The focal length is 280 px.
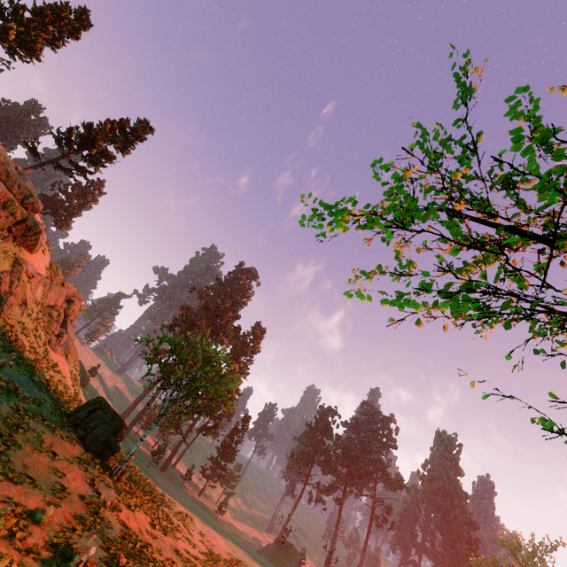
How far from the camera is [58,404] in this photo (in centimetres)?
1853

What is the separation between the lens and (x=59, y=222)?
5216 centimetres

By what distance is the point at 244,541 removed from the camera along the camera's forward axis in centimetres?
4822

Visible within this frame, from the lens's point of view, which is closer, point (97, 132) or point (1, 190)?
point (1, 190)

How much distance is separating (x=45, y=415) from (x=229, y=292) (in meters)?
42.2

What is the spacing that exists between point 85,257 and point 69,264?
4.31 m

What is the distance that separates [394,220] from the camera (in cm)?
508

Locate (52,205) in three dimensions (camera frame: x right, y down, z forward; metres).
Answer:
(-44.19, -15.01, 54.28)

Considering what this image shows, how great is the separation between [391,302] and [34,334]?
92.9 feet

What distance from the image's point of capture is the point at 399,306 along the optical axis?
586cm

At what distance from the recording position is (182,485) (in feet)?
167

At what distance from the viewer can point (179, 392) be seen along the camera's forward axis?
65.1 feet

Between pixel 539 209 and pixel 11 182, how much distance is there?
1147 inches

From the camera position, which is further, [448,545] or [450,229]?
[448,545]

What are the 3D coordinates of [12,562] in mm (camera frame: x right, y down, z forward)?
(-6422, 6611, 6727)

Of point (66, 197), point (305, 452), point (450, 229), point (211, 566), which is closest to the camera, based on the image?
point (450, 229)

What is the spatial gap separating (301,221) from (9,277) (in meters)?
25.3

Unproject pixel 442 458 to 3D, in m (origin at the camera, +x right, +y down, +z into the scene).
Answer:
(42.60, 46.87, 75.94)

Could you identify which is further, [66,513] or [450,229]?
[66,513]

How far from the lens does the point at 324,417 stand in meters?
67.7

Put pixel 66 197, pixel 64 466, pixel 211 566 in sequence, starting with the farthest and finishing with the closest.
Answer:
pixel 66 197 > pixel 211 566 > pixel 64 466

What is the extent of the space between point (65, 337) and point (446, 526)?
8608 cm

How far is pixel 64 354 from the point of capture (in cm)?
2753
